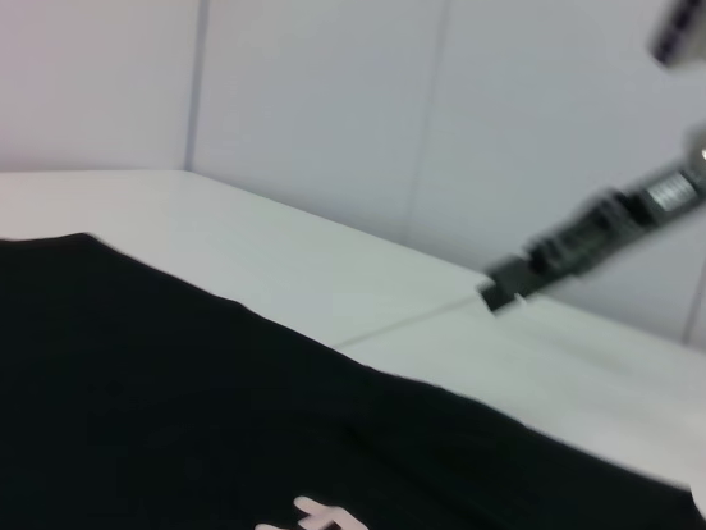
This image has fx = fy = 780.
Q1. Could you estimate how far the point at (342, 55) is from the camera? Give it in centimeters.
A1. about 102.3 centimeters

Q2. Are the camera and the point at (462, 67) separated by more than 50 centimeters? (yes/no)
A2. yes

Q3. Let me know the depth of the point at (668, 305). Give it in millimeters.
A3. about 869 millimeters

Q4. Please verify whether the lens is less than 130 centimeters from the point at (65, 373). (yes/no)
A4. yes

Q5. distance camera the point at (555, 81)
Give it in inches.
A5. about 35.2 inches

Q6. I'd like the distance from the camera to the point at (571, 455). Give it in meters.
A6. about 0.514 meters

